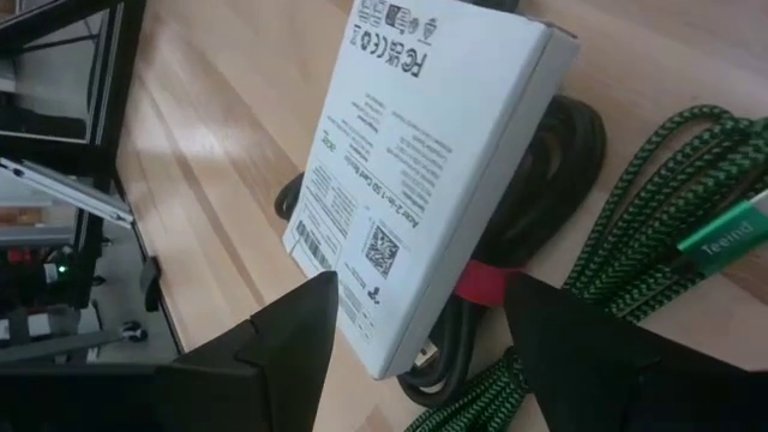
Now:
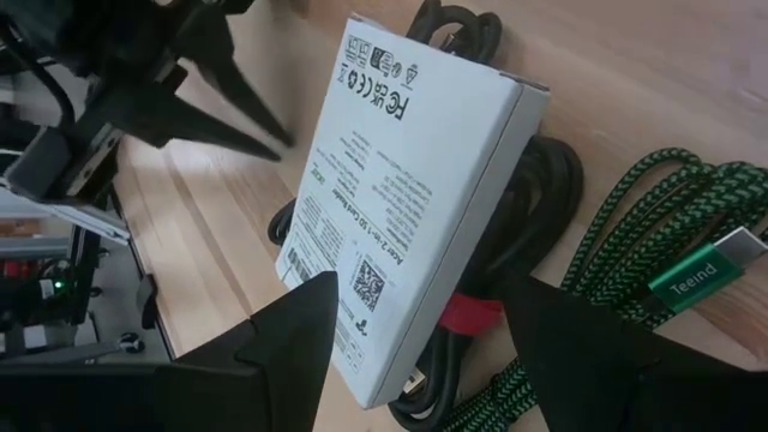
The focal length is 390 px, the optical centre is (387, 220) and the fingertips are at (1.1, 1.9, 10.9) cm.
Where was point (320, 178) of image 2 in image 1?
[331, 145]
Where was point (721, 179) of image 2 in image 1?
[759, 133]
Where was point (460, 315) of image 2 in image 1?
[475, 283]
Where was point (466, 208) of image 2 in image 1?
[486, 166]
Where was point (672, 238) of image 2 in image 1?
[705, 196]
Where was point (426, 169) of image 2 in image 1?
[445, 127]
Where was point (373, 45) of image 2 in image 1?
[388, 2]
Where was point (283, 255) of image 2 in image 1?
[291, 228]
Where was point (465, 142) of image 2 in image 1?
[487, 95]
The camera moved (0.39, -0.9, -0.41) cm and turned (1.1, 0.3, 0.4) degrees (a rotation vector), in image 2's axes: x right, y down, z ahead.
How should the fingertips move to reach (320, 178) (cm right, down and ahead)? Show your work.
Match in image 1: (331, 145)
Lens distortion: small
With the camera's turn undone = (331, 145) rotated by (-1.1, -0.3, -0.4) degrees = (329, 153)
Shift in y = 153 − 178 = -25 px
Pixels from centre = 153 − 220 = -67 px
Depth = (focal length × move down − pixels from centre × move ahead) / shift = (390 × (-0.9) − (-67) × (-0.41)) / (-25) = (-351 − 27.47) / (-25) = -378.47 / (-25) = 15.1 cm
Right of the camera = (x − centre x) × depth / focal length = (320 − 387) × 15.1 / 390 = -2.6 cm
Down from the camera = (y − centre y) × depth / focal length = (178 − 220) × 15.1 / 390 = -1.6 cm
Offset = (right, down, depth) − fingertips = (-2.6, -1.6, 15.1) − (1.1, 1.9, 10.9) = (-3.7, -3.5, 4.2) cm
Is that point where the fingertips would close? no
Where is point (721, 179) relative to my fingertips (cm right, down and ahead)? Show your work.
Match in image 1: (759, 133)
Lens distortion: small
With the camera's turn undone = (759, 133) rotated by (-1.1, -0.3, -0.4) degrees = (753, 139)
Shift in y = 139 − 179 = -40 px
Pixels from centre = 139 − 220 = -81 px
Depth = (focal length × move down − pixels from centre × move ahead) / shift = (390 × (-0.9) − (-81) × (-0.41)) / (-40) = (-351 − 33.21) / (-40) = -384.21 / (-40) = 9.6 cm
Right of the camera = (x − centre x) × depth / focal length = (721 − 387) × 9.6 / 390 = 8.2 cm
Down from the camera = (y − centre y) × depth / focal length = (179 − 220) × 9.6 / 390 = -1.0 cm
Offset = (right, down, depth) − fingertips = (8.2, -1.0, 9.6) − (1.1, 1.9, 10.9) = (7.1, -2.9, -1.3) cm
Is that point where the fingertips would close? no
